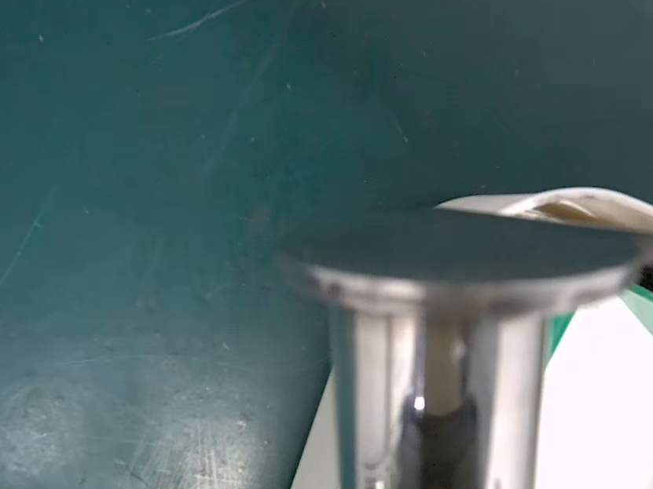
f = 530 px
Input: Compute the depth of the spot at <262, 108> in camera coordinates.
[A] 0.190 meters
[B] 0.089 meters
[C] 0.042 meters
Output: [A]
Input: Give me the range from the camera to the spot at <253, 314>.
[A] 0.402 meters
[B] 0.199 meters
[C] 0.814 meters
[D] 1.647 meters
Output: [B]
Input: The spot at <253, 314> to the spot at <610, 321>, how far?
[A] 0.078 meters
[B] 0.148 meters
[C] 0.283 meters
Output: [B]
Input: how far away is the spot at <610, 321> from the camera in this shot
[A] 0.209 meters
[B] 0.481 meters
[C] 0.138 meters
[D] 0.317 meters
Output: [A]
Input: Where along the depth axis is the spot at <495, 90>, counting from the camera?
[A] 0.041 meters
[B] 0.195 meters
[C] 0.089 meters
Output: [B]
Input: How much distance separates the camera from the spot at <466, 1>?
[A] 0.190 meters
[B] 0.350 meters
Output: [A]
